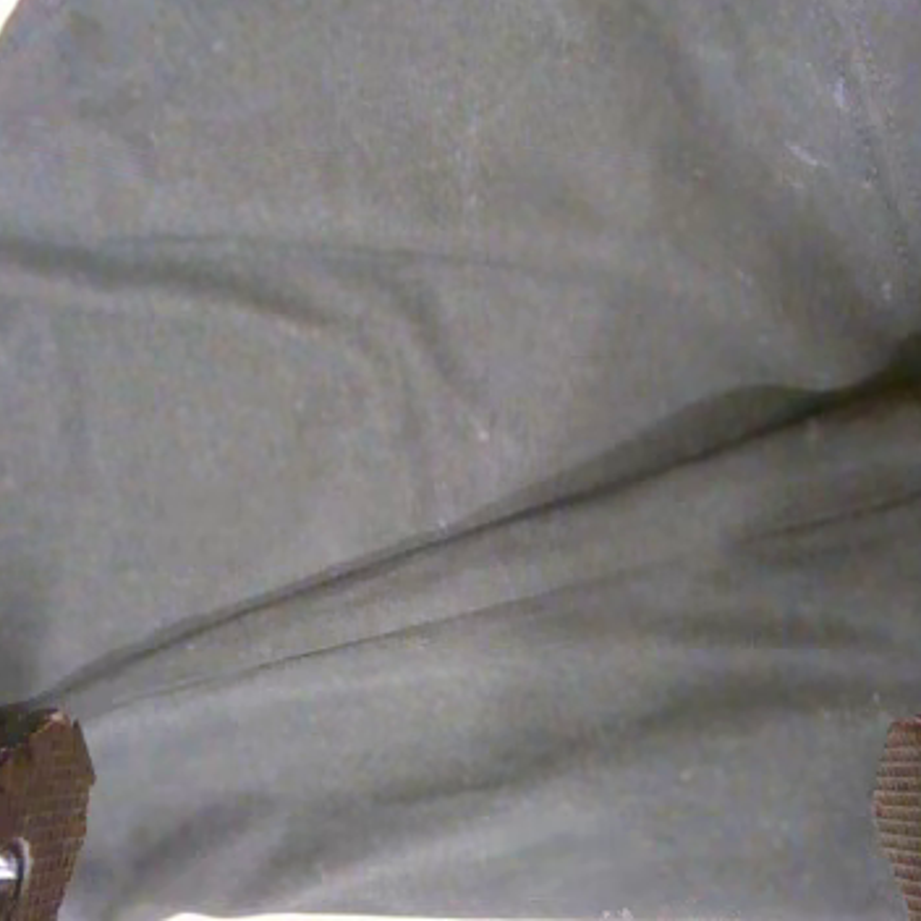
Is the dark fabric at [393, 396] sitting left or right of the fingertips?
Left, no doubt.
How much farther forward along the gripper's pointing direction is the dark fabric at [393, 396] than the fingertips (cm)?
About 16.0 cm.
